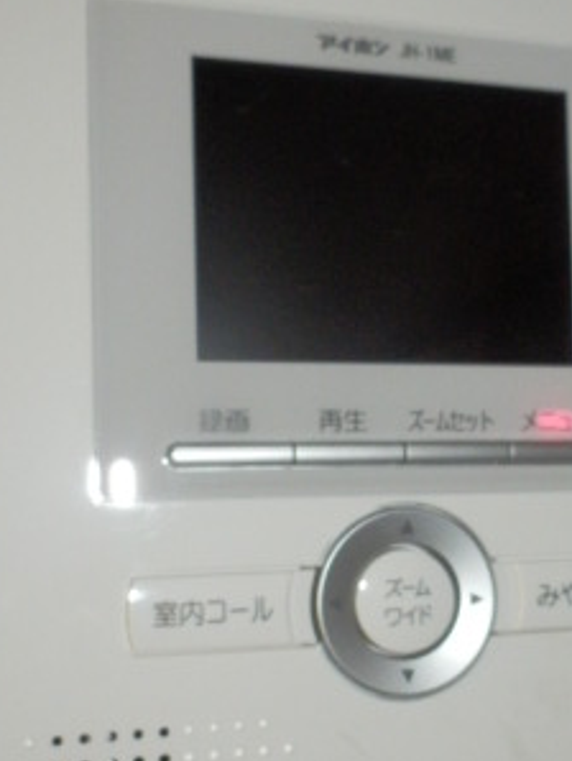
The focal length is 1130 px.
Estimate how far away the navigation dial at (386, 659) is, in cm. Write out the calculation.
Edges: (404, 505), (404, 701)
Physical span ≈ 3.4 cm
Apparent span = 701 − 505 = 196 px
Depth = focal length × physical span ÷ apparent span = 1130 × 3.4 ÷ 196 = 19.6 cm
